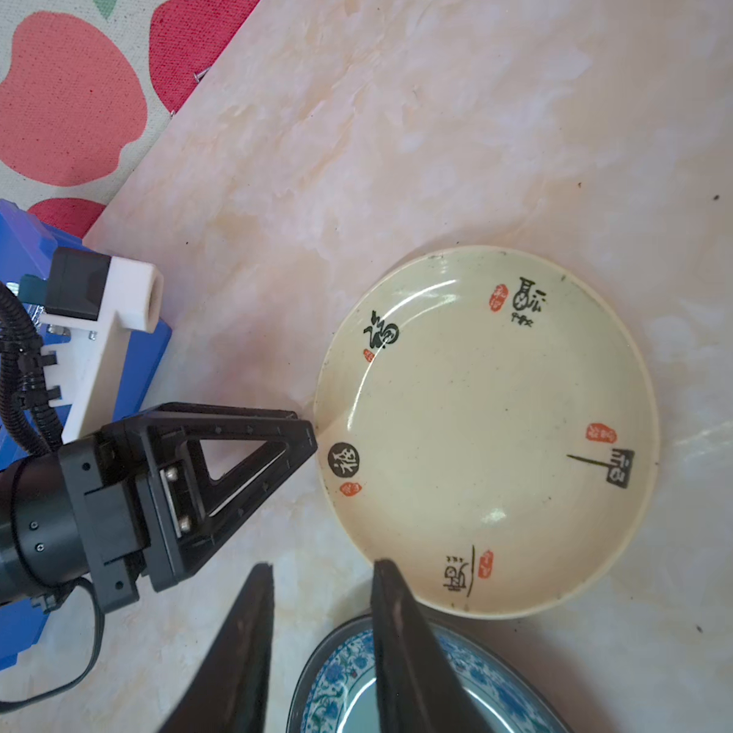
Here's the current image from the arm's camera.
(1) With respect to the image's vertical axis, is the blue-white patterned plate near (333, 706) displaced down or up from the cream plate near (487, 405)?
Options: down | up
Solution: down
(2) Taking the cream plate near (487, 405) as the reference point, is the blue-white patterned plate near (333, 706) to the right or to the left in the picture?
Options: right | left
Solution: left
